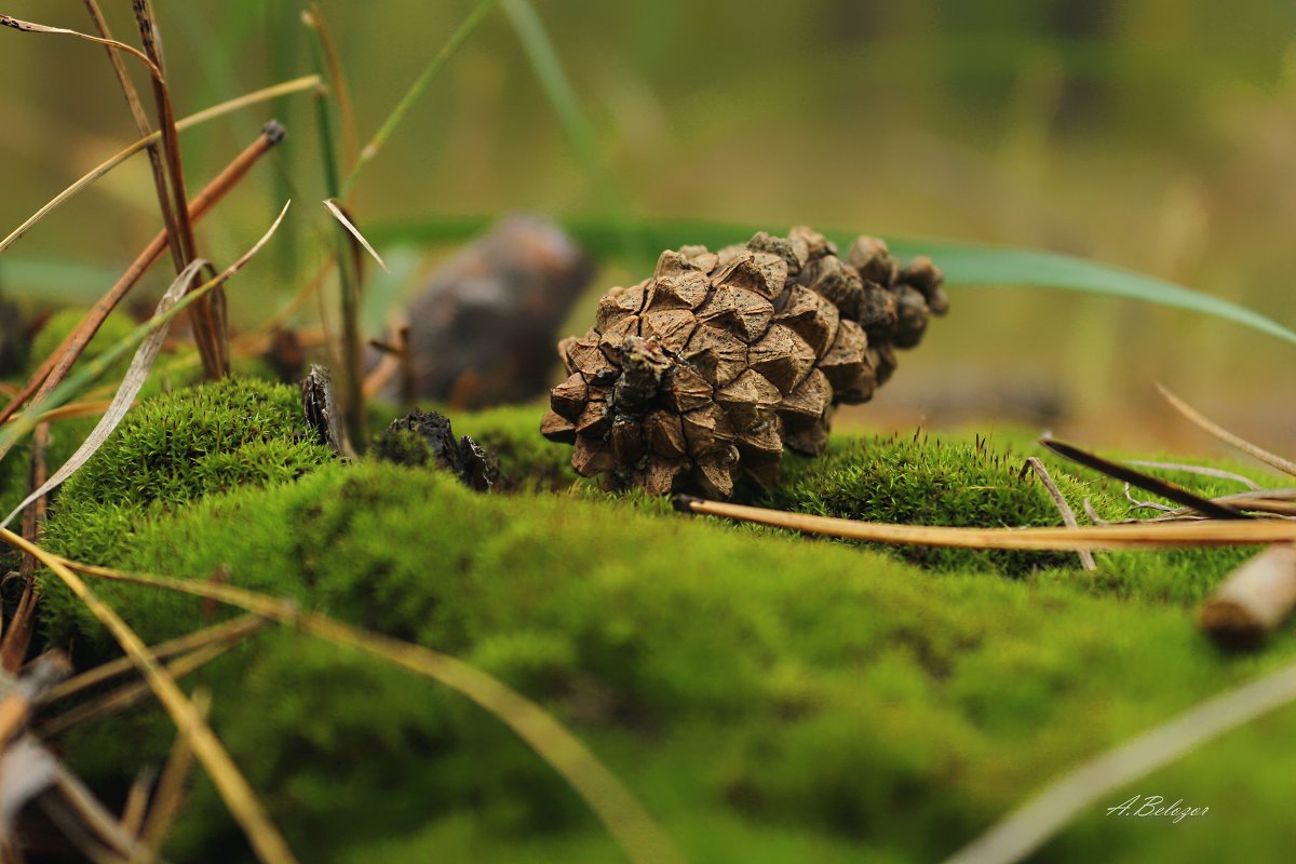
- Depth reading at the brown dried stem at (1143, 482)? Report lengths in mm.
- About 103 mm.
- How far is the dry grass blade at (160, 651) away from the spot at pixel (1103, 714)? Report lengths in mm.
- About 67 mm.
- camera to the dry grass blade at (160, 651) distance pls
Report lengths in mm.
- About 86 mm.
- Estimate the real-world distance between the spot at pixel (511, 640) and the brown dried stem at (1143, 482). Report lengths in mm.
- About 57 mm.
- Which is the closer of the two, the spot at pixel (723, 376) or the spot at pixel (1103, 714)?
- The spot at pixel (1103, 714).
